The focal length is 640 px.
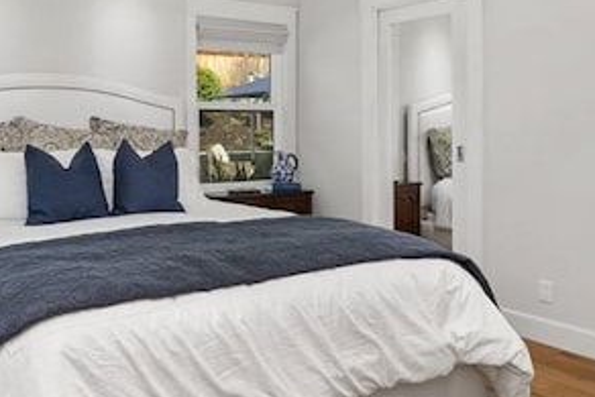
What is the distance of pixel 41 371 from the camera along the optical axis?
5.37 ft

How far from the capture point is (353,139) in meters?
4.98

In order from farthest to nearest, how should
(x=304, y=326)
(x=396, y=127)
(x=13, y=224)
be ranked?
(x=396, y=127)
(x=13, y=224)
(x=304, y=326)

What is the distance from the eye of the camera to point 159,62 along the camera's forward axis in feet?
14.9

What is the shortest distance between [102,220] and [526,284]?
2484 mm

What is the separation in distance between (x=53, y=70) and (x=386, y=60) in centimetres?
236

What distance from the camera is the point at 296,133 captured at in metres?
5.47

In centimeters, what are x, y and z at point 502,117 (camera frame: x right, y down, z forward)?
(117, -50, 413)

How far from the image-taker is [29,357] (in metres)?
1.65

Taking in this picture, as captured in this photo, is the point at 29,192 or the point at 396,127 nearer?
the point at 29,192

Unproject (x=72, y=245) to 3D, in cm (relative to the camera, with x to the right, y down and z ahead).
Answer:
(-87, 19, 240)

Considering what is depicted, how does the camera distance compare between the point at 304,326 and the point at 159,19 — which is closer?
the point at 304,326

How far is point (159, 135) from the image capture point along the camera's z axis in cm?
428

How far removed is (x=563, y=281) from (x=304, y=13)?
8.94ft

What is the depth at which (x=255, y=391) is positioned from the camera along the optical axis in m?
2.05

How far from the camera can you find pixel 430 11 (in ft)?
14.6

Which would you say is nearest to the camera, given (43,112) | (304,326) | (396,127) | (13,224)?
(304,326)

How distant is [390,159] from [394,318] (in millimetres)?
2492

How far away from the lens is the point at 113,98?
424 cm

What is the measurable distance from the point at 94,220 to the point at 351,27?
8.76ft

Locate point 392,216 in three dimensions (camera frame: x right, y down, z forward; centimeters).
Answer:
(64, 11, 486)

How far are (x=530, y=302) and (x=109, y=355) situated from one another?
2.99 m

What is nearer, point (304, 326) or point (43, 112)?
point (304, 326)
